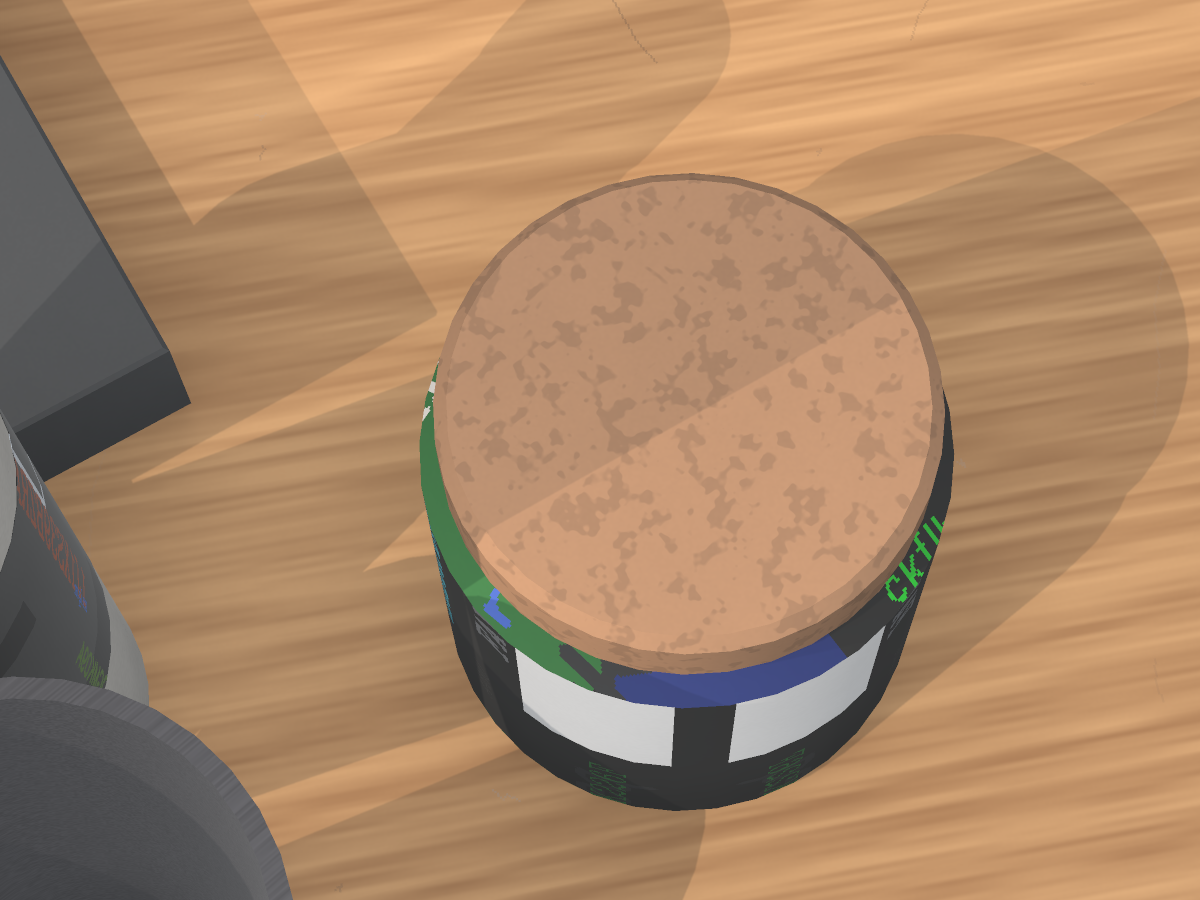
how far apart the jar @ (684, 487) and point (1057, 653)
Answer in a sentence. -> The direct distance between the jar @ (684, 487) and point (1057, 653) works out to 117 mm.
depth check: the jar @ (684, 487) beyond point (375, 436)? (Y/N) -> N.
Give an estimate of the distance between point (572, 749) and point (208, 737). Answer in a sentence. -> A string stretched from point (572, 749) to point (208, 737) would measure 72 mm.
How far away does point (14, 407) sit from the point where this was shot? Answer in a sentence. -> Relative to the camera, point (14, 407) sits at a depth of 491 mm.
What's the z-distance of point (208, 737) from the camera? Answer in a sentence. -> Looking through the camera, point (208, 737) is about 500 mm away.
Give me the range from the camera to point (572, 749). Answer in a sentence. -> The image puts point (572, 749) at a depth of 465 mm.
Tell me the distance between point (14, 407) and point (375, 436). Answer in a sentence. -> A string stretched from point (14, 407) to point (375, 436) would measure 65 mm.
From this vantage point, how far off is point (1057, 653)? Answer in a sentence. -> Along the camera's viewing axis, point (1057, 653) is 503 mm out.
